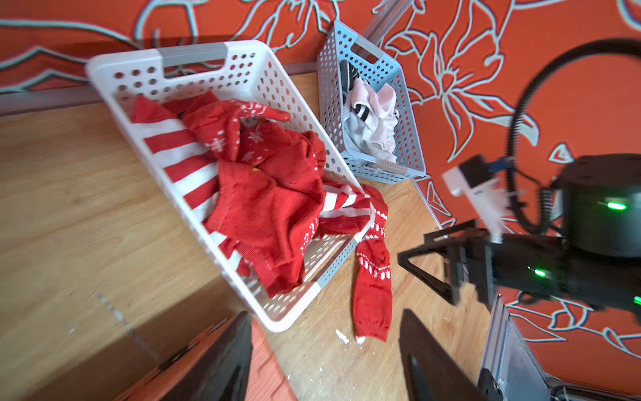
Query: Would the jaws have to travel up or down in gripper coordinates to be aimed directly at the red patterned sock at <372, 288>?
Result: It's down.
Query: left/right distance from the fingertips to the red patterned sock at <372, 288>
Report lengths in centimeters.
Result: I'd say 8.3 centimeters right.
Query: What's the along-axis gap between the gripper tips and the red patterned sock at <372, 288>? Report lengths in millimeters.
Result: 211 millimeters.
